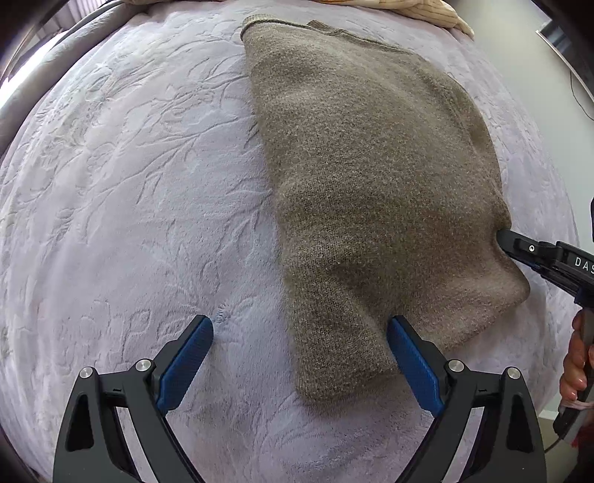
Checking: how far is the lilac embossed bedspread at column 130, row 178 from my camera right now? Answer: Around 13.2 cm.
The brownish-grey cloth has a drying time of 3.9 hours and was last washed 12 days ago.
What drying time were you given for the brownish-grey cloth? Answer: 3.9 hours
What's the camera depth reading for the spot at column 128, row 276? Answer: Around 12.1 cm.
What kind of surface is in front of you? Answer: It is a pale lilac, quilted fabric cover with an embossed leafy pattern.
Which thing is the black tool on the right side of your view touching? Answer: The brownish-grey folded cloth
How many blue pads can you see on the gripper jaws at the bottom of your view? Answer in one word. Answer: Two
